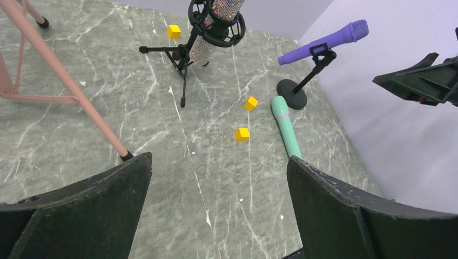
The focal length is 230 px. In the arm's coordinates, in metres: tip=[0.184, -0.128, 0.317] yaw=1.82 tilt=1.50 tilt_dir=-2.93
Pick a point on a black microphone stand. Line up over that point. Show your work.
Black microphone stand: pixel (214, 32)
Where the gripper would land: (134, 236)
Error right in the image ≈ 0.020 m
Error up in the image ≈ 0.266 m
Image right, in the arm's axes = (cos(yaw), sin(yaw)) = (cos(1.82), sin(1.82)) = (-0.247, 0.969)
Image up, in the arm's axes = (-sin(yaw), cos(yaw)) = (-0.969, -0.247)
Move = error right × image right + error up × image up = 0.020 × (-0.247, 0.969) + 0.266 × (-0.969, -0.247) = (-0.263, -0.046) m
Goal = tip + move = (0.184, -0.128) + (-0.263, -0.046) = (-0.079, -0.174) m
Distance to move = √((-0.263)² + (-0.046)²) = 0.267 m
Lined up before moving (within 0.02 m)? 0.267 ≥ 0.02, so no
